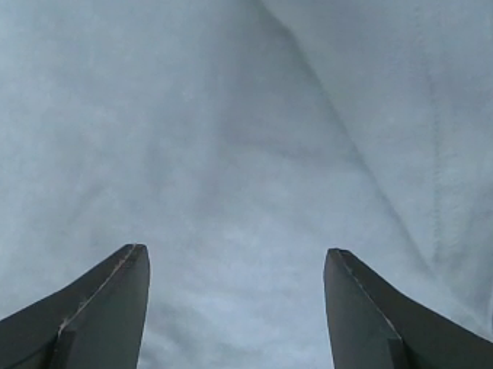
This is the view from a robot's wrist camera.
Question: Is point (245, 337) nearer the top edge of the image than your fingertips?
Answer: no

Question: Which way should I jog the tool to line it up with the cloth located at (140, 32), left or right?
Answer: left

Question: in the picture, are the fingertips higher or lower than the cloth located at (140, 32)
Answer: lower

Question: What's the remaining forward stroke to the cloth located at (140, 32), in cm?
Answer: about 9.9 cm

